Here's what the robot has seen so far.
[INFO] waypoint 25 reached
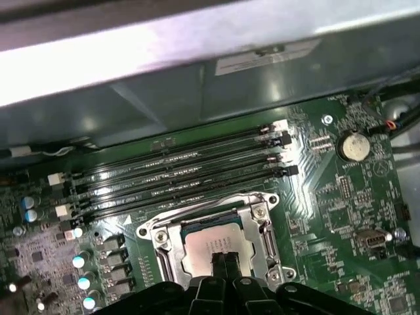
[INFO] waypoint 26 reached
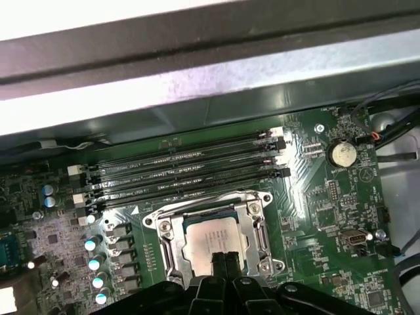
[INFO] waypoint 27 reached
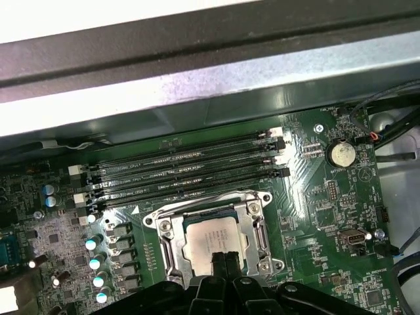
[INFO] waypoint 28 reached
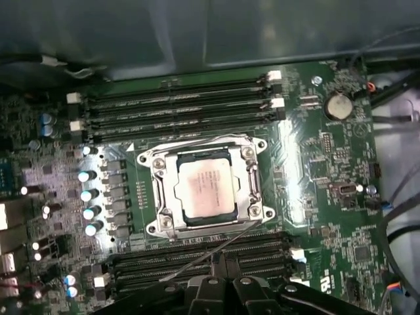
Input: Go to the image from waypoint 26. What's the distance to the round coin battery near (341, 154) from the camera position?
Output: 8.1in
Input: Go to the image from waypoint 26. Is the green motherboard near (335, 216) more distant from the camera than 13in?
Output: No
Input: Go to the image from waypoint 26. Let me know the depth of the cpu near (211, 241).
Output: 7.8in
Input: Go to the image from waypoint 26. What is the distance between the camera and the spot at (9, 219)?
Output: 7.7in
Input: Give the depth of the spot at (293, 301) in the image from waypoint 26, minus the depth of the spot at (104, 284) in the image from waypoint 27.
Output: -4.3in
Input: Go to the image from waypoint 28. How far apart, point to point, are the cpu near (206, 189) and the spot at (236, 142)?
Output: 1.7in
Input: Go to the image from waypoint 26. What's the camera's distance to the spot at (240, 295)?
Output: 3.8in
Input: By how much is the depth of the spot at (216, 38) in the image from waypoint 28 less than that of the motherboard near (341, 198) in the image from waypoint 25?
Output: 1.3in
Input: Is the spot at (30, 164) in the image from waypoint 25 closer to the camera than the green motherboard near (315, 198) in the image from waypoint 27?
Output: Yes
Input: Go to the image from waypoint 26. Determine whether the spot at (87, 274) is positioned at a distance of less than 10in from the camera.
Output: Yes
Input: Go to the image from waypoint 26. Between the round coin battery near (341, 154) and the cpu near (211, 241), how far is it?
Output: 4.9in
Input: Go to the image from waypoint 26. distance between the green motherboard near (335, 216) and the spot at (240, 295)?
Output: 5.8in
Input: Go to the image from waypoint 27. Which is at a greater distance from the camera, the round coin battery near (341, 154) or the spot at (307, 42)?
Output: The round coin battery near (341, 154)
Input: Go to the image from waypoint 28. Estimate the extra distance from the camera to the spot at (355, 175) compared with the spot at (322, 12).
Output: 3.0in
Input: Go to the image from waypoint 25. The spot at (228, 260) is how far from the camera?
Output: 5.7in
